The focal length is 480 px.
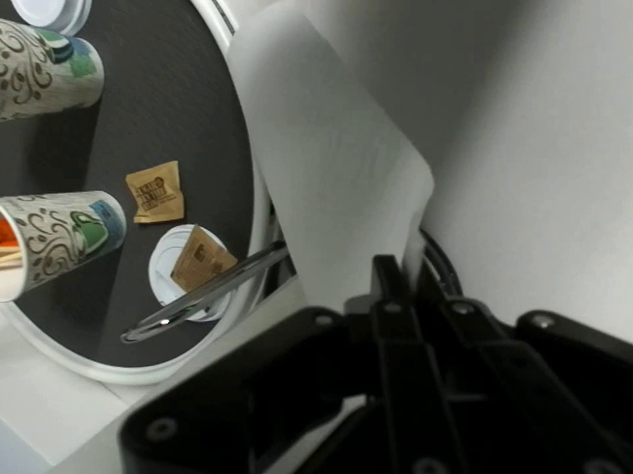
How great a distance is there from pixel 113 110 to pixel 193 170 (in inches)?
3.99

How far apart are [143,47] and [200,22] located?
6.2cm

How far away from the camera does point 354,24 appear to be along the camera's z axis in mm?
352

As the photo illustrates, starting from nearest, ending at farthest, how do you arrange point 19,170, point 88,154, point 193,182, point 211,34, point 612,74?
1. point 612,74
2. point 211,34
3. point 193,182
4. point 88,154
5. point 19,170

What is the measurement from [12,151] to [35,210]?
17.7 cm

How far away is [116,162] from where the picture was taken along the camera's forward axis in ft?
1.487

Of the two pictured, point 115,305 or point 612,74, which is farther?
point 115,305

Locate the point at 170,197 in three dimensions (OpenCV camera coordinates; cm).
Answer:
(-13.0, -3.6, 42.8)

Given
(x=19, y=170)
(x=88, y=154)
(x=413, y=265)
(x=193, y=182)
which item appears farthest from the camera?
(x=19, y=170)

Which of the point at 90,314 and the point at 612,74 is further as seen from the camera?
the point at 90,314

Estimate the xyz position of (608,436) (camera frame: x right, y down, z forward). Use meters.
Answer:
(0.046, 0.031, 0.076)

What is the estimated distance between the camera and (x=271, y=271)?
420mm

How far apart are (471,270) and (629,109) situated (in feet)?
0.467

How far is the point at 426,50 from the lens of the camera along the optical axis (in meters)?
0.336

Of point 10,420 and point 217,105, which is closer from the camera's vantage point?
point 217,105

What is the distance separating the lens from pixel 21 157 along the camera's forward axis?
1.670ft

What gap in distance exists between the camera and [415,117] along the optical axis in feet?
1.149

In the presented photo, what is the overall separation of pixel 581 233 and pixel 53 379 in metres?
0.593

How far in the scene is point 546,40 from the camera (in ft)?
1.001

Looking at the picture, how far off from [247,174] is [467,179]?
0.563ft

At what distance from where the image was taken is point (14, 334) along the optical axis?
61.9 cm

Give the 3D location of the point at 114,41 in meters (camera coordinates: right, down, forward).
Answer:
(-0.177, -0.171, 0.421)

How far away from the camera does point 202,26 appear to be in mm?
383
